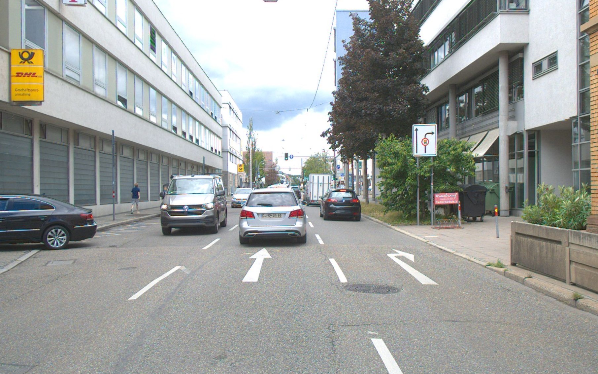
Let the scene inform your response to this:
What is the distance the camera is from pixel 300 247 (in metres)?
13.6

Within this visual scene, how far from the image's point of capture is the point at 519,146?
1013 inches

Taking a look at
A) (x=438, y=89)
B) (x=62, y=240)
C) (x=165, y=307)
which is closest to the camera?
(x=165, y=307)

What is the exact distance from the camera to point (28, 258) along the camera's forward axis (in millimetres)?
12544

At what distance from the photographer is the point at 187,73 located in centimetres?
4853

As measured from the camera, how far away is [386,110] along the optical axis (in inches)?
1065

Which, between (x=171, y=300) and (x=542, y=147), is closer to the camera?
(x=171, y=300)

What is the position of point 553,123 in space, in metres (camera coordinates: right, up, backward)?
(9.98, 2.37, -20.87)

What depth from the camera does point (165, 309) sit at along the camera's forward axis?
6.86 m

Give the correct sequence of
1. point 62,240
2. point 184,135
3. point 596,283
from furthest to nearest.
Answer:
point 184,135 → point 62,240 → point 596,283

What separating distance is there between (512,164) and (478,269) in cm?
1748

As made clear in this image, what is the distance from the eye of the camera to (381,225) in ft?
72.6

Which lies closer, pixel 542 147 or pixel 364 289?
pixel 364 289

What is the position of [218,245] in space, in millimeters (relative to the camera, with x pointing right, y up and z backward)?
(-2158, -1500, -14324)

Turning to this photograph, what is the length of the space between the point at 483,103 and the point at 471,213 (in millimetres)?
8835

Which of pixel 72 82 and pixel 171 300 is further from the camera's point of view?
pixel 72 82

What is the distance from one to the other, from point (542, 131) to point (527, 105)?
1278 millimetres

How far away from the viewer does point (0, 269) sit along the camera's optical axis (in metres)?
10.8

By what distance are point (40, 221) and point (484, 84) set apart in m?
22.3

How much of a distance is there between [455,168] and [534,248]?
1129cm

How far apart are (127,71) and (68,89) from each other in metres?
8.97

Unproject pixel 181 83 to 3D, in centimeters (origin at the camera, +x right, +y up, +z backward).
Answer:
(-1003, 839, -4542)

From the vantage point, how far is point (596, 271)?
7.40 metres
